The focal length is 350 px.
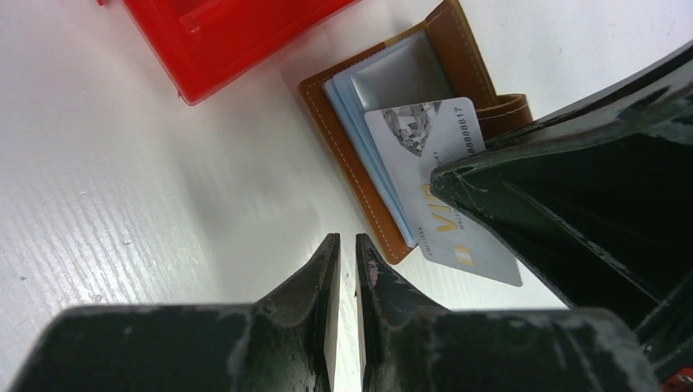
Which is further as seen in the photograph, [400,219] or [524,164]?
[400,219]

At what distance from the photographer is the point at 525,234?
0.115m

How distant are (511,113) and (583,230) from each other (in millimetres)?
46

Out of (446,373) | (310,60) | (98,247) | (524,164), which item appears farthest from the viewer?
(310,60)

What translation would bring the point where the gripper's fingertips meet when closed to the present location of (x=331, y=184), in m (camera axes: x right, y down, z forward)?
(-0.008, -0.025, 0.028)

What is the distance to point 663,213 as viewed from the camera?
80mm

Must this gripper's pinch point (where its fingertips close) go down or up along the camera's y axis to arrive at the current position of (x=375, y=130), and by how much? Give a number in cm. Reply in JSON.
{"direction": "up", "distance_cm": 4.8}

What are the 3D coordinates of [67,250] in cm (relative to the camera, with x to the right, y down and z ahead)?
(-10.9, 2.0, 13.4)

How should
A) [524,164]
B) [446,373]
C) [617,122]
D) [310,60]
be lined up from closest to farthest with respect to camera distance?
1. [446,373]
2. [617,122]
3. [524,164]
4. [310,60]

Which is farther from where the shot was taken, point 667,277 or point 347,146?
point 347,146

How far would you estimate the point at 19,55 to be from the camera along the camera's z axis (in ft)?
0.414

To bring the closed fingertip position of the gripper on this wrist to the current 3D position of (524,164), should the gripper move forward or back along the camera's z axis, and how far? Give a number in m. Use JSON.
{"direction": "back", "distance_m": 0.048}

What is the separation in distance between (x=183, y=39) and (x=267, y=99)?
5.8 cm

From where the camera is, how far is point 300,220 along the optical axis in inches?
6.74

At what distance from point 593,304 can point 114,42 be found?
0.190 m

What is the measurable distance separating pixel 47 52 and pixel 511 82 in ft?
0.774

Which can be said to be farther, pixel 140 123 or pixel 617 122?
pixel 140 123

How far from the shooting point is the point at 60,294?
0.438 ft

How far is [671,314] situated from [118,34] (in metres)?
0.195

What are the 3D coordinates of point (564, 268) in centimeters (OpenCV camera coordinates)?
(6.5, 2.2, 10.7)

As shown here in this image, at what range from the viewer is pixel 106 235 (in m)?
0.139

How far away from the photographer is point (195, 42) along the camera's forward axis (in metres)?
0.110

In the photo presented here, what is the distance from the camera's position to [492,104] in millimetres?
134

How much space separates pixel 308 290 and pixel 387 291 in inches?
0.76

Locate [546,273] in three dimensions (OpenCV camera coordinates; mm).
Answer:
(60, 24, 109)

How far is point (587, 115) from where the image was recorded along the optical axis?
0.286 ft

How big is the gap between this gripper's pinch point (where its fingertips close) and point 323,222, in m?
0.030
